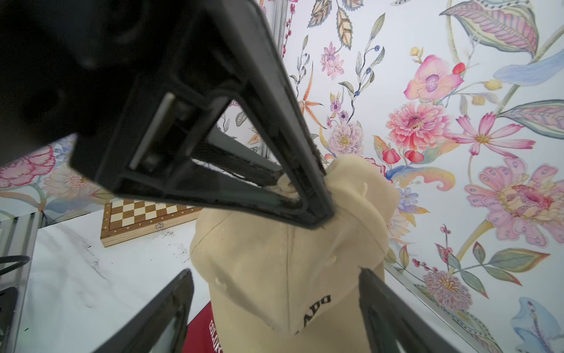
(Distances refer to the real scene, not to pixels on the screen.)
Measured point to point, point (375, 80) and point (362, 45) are 0.088 metres apart.
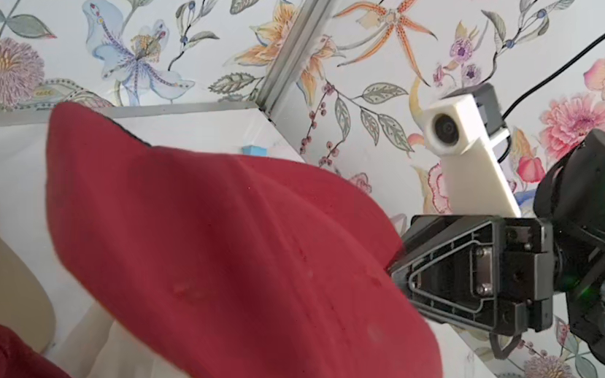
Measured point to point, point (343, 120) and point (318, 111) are 0.060 metres apart.
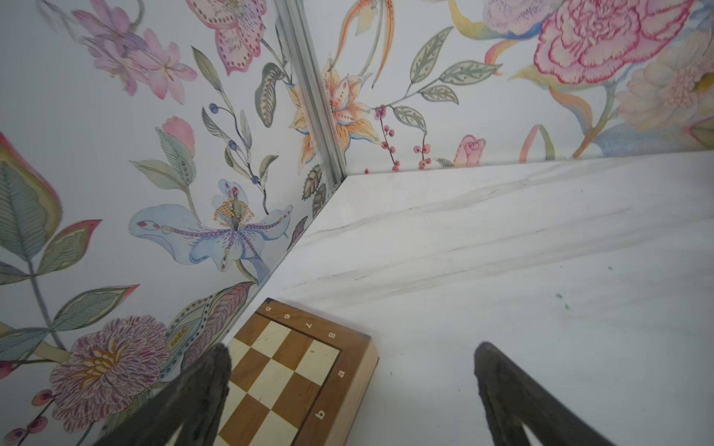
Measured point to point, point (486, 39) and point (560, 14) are 0.088 metres apart.
